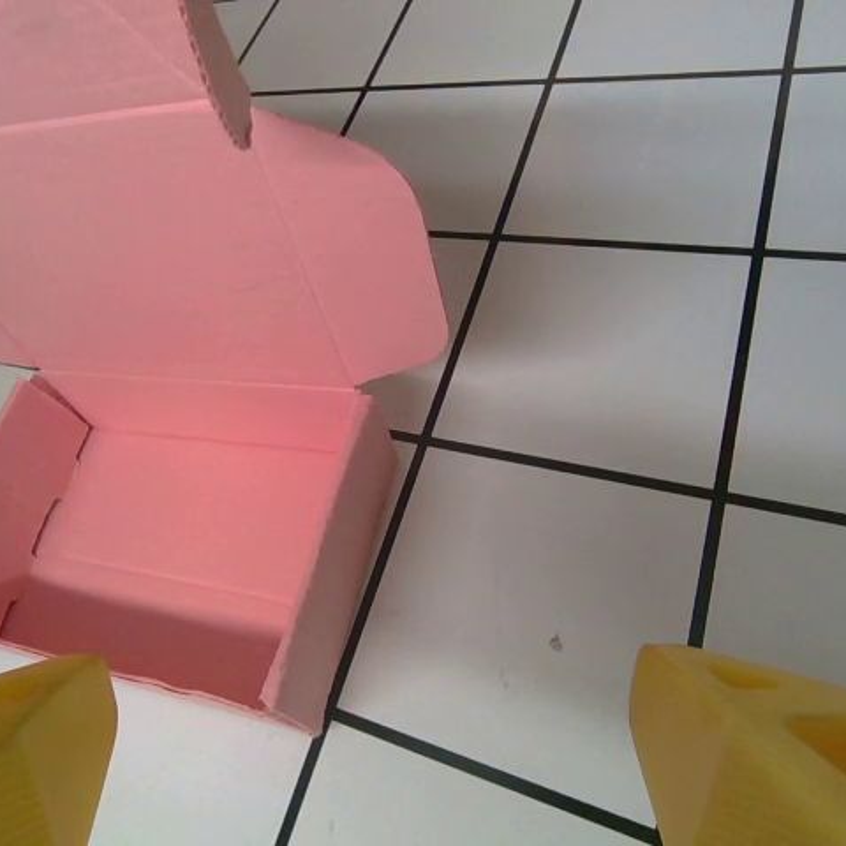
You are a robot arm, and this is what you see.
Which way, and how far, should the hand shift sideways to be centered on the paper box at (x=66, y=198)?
7.6 centimeters to the left or so.
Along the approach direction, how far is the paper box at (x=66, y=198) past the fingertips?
Roughly 11.7 centimeters.
